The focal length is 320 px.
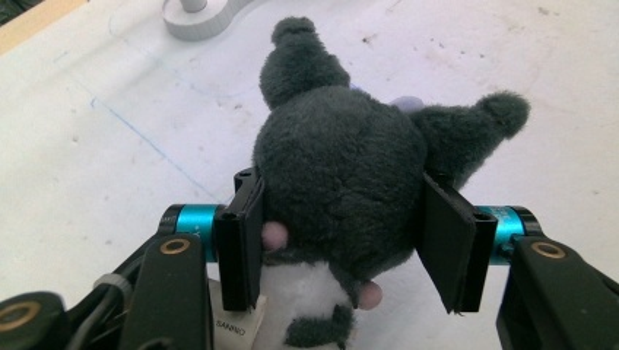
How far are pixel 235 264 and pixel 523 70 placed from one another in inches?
9.88

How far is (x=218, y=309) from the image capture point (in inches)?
2.91

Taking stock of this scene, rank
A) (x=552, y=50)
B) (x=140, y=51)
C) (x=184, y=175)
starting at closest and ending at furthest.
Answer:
(x=184, y=175)
(x=552, y=50)
(x=140, y=51)

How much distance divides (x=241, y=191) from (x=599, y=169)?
22.1 cm

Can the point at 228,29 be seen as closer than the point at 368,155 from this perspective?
No

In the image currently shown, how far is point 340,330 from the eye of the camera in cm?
7.7

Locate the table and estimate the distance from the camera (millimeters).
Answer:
(88, 175), 213 millimeters

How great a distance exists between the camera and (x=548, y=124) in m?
0.21

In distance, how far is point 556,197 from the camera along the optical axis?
0.18m

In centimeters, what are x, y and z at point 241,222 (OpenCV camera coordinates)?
(-1.5, 1.0, 7.0)

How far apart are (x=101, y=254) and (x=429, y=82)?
243 millimetres

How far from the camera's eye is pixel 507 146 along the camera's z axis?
0.660 feet

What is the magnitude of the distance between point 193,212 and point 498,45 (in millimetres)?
258

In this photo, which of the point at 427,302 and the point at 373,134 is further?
the point at 427,302

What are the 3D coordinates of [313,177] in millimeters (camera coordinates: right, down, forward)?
(1, 1, 80)

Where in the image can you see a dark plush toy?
[343,168]

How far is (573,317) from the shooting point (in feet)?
0.16

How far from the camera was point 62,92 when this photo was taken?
250mm

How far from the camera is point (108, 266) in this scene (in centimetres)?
18.5
